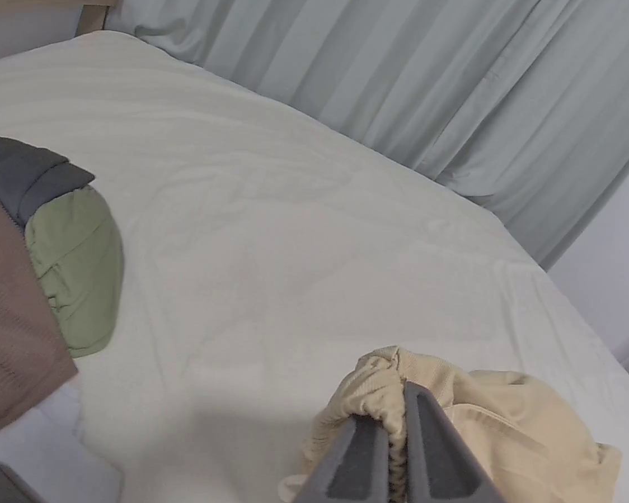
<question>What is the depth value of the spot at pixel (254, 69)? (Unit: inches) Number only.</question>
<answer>37.9</answer>
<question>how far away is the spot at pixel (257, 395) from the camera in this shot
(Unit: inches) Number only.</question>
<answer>9.1</answer>
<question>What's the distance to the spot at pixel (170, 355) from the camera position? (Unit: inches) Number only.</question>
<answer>9.0</answer>
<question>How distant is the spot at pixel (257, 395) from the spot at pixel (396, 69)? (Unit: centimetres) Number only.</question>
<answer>114.6</answer>
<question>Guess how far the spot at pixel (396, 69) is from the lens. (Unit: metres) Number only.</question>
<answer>0.959</answer>
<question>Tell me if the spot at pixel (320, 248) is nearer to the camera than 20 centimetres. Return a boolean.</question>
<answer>False</answer>
